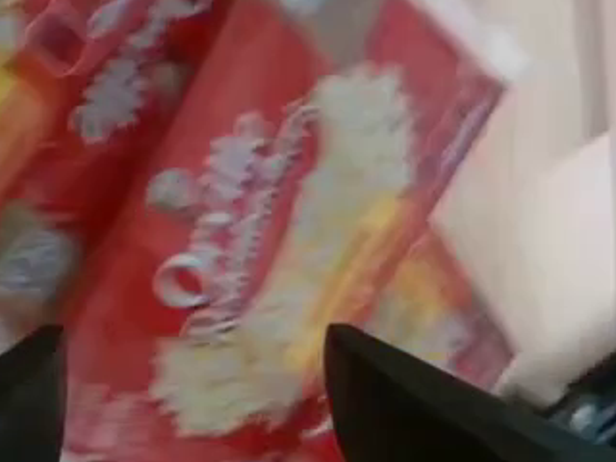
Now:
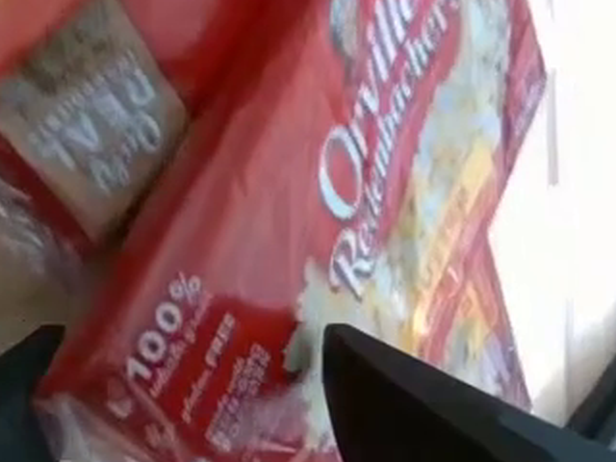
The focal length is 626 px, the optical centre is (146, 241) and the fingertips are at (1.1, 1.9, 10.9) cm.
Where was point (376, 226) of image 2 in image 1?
[238, 295]
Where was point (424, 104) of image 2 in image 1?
[292, 193]
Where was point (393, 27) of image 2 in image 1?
[237, 161]
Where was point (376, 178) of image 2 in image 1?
[233, 265]
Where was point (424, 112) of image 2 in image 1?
[293, 199]
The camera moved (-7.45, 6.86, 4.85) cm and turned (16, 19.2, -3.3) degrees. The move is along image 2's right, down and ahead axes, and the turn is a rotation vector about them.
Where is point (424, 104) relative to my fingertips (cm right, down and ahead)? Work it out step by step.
Same point in image 1: (292, 193)
Lens distortion: small
Corrected for the turn = (292, 193) rotated by (-16, -19.2, 3.3) degrees = (76, 373)
Disparity in x = 76 - 424 = -348 px
Pixels from centre = 76 - 146 = -70 px
Depth = (focal length · move right - pixels from centre · move ahead) / disparity = (626 · (-7.45) - (-70) · 4.85) / (-348) = (-4663.7 - (-339.5)) / (-348) = -4324.2 / (-348) = 12.4 cm
Right of the camera = (x - centre x) · depth / focal length = (424 - 146) · 12.4 / 626 = 5.5 cm
Down from the camera = (y - centre y) · depth / focal length = (104 - 241) · 12.4 / 626 = -2.7 cm
From the fingertips = (right, down, depth) - fingertips = (5.5, -2.7, 12.4) - (1.1, 1.9, 10.9) = (4.4, -4.6, 1.5) cm
Between the fingers? no
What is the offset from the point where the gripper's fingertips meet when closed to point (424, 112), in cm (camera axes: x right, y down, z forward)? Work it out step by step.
Same point in image 1: (293, 199)
Lens distortion: small
Corrected for the turn = (293, 199) rotated by (-16, -19.2, 3.3) degrees = (77, 379)
Disparity in x = 77 - 424 = -347 px
Pixels from centre = 77 - 146 = -69 px
Depth = (focal length · move right - pixels from centre · move ahead) / disparity = (626 · (-7.45) - (-69) · 4.85) / (-347) = (-4663.7 - (-334.65)) / (-347) = -4329.05 / (-347) = 12.5 cm
Right of the camera = (x - centre x) · depth / focal length = (424 - 146) · 12.5 / 626 = 5.6 cm
Down from the camera = (y - centre y) · depth / focal length = (112 - 241) · 12.5 / 626 = -2.6 cm
From the fingertips = (right, down, depth) - fingertips = (5.6, -2.6, 12.5) - (1.1, 1.9, 10.9) = (4.5, -4.5, 1.6) cm
Between the fingers? no
